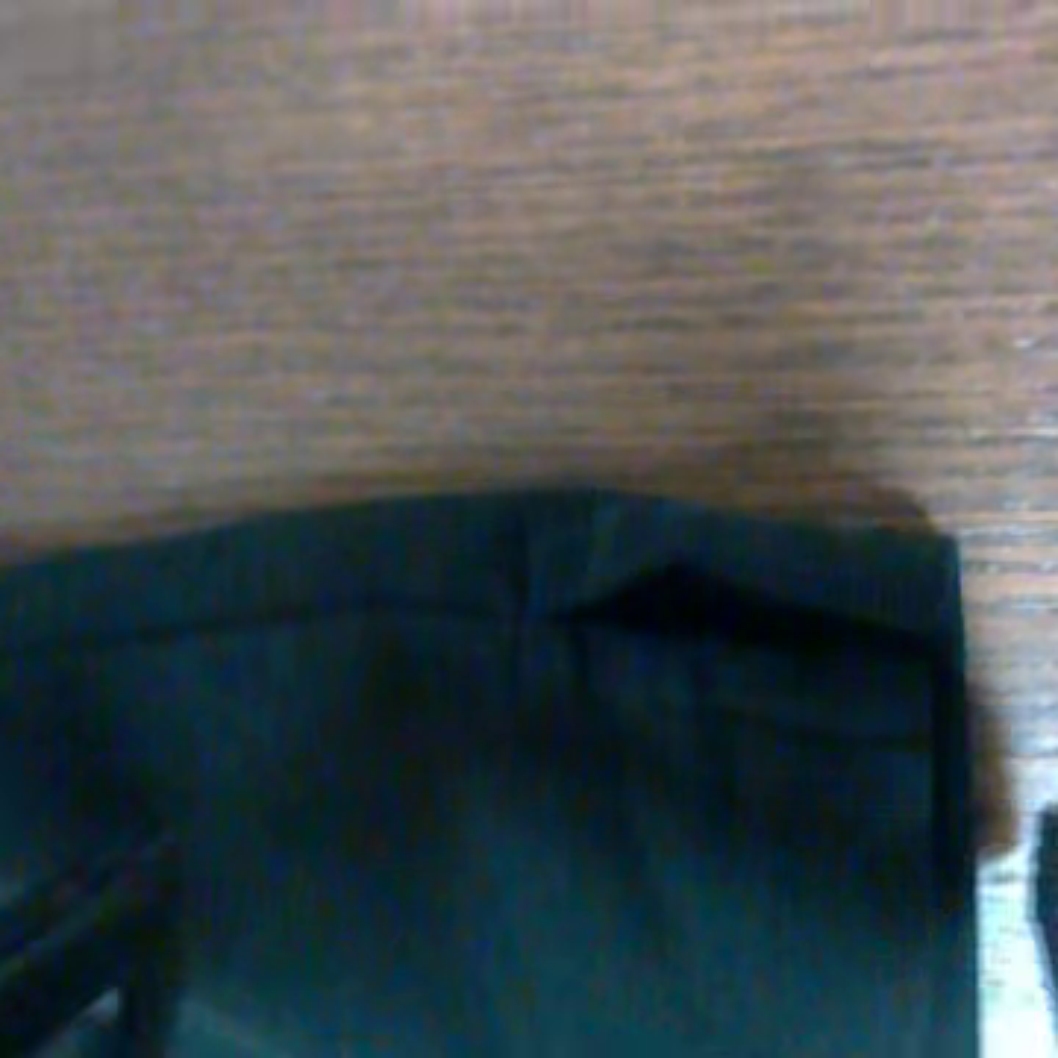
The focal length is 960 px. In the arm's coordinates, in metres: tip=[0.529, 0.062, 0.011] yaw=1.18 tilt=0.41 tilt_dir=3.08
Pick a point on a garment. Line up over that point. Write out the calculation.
Garment: pixel (533, 736)
Going straight down, the gripper lands at: (596, 823)
Gap right in the image ≈ -0.007 m
Gap up in the image ≈ 0.010 m
Image right, in the arm's axes = (cos(yaw), sin(yaw)) = (cos(1.18), sin(1.18)) = (0.381, 0.925)
Image up, in the arm's axes = (-sin(yaw), cos(yaw)) = (-0.925, 0.381)
Move = gap right × image right + gap up × image up = -0.007 × (0.381, 0.925) + 0.010 × (-0.925, 0.381) = (-0.012, -0.003) m
New position = tip + move = (0.529, 0.062) + (-0.012, -0.003) = (0.517, 0.059) m
Distance to move = √((-0.012)² + (-0.003)²) = 0.012 m
Lined up to begin with (within 0.02 m)? 0.012 < 0.02, so yes
